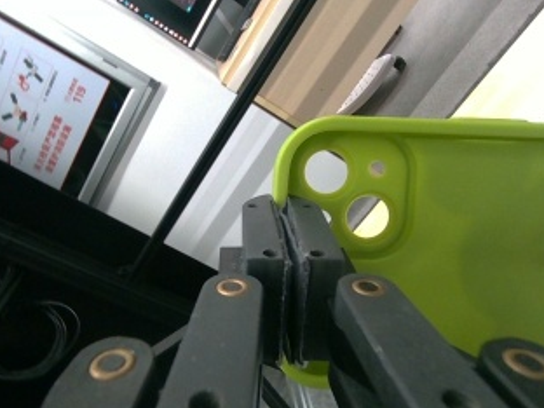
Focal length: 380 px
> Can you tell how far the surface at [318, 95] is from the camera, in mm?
Approximately 1384 millimetres.
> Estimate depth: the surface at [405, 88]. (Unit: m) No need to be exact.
About 1.72 metres from the camera.
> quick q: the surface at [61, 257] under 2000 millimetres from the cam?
Yes
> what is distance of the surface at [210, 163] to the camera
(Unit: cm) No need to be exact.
About 108 centimetres.
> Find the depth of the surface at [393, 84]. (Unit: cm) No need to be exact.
It's roughly 182 centimetres from the lens.
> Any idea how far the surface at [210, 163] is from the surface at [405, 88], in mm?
That's roughly 1071 millimetres.
